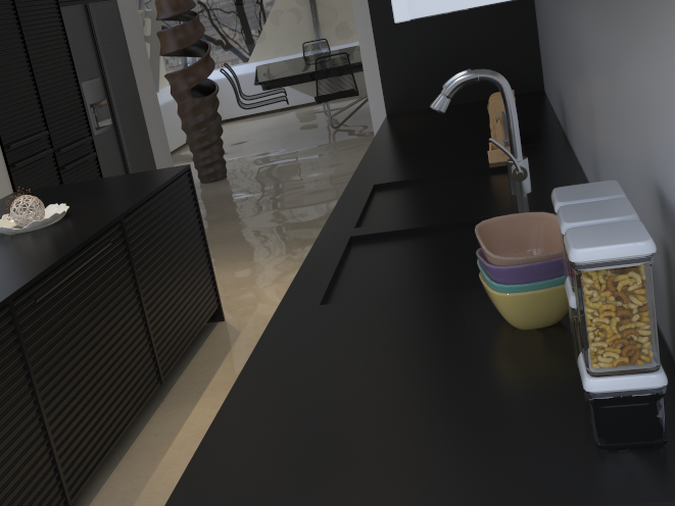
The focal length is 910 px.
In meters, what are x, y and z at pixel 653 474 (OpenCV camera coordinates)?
(0.43, 0.30, 1.28)

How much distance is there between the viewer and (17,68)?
573cm

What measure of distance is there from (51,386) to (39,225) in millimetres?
917

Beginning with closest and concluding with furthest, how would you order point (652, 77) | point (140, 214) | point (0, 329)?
point (652, 77)
point (0, 329)
point (140, 214)

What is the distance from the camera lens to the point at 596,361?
4.30 ft

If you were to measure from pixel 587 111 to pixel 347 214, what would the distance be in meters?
0.81

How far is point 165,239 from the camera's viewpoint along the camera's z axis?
162 inches

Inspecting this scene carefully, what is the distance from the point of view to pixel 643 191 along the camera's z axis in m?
1.72

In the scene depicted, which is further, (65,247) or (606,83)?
(65,247)

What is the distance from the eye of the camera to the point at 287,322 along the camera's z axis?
2095 mm

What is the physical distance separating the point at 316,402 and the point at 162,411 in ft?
7.50

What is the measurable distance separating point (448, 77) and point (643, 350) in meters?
3.62

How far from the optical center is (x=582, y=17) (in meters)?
2.40

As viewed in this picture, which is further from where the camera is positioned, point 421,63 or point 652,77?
point 421,63

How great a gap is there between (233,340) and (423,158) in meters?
1.46

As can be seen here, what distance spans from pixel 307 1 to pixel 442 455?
471 inches

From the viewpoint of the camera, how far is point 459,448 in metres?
1.43

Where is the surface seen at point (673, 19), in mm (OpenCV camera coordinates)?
(446, -311, 1241)

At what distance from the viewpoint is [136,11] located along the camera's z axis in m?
7.72

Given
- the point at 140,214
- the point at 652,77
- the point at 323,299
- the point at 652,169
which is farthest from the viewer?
the point at 140,214

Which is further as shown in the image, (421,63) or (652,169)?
(421,63)

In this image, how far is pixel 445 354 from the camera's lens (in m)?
1.78

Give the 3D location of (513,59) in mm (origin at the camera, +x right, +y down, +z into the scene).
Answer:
(891, -986, 4686)
